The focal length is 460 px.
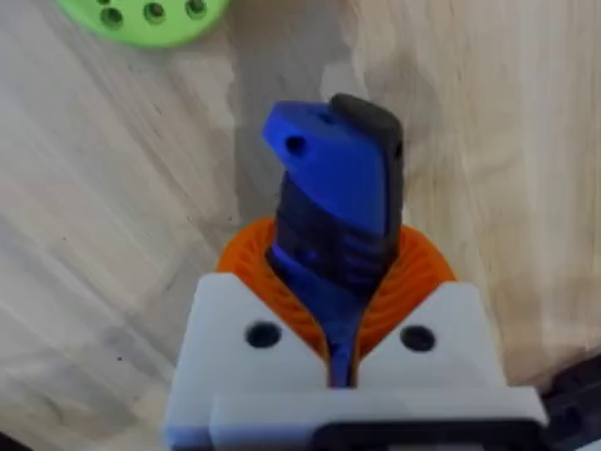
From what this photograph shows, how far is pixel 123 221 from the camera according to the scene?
302 mm

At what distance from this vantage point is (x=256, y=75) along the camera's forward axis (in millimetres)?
266

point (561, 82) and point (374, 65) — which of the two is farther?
point (561, 82)

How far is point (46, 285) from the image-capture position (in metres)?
0.32

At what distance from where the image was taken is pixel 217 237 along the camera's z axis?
0.32m

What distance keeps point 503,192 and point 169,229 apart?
0.817 feet

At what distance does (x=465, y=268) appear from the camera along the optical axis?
15.14 inches

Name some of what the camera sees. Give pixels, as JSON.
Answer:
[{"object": "smooth blue screwdriver", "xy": [334, 188]}]

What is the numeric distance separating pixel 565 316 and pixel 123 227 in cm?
41.9

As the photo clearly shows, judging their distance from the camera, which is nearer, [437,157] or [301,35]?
[301,35]

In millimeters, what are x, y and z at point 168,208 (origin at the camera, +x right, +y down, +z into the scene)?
(-85, -11, 303)

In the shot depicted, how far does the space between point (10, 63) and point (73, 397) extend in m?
0.27

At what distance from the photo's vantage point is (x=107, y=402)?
0.39m

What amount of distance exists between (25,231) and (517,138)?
335mm

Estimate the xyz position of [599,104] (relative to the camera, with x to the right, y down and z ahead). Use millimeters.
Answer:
(217, -88, 319)

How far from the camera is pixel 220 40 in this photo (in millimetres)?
252

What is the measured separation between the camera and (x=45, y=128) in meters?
0.26

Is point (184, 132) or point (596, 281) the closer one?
point (184, 132)
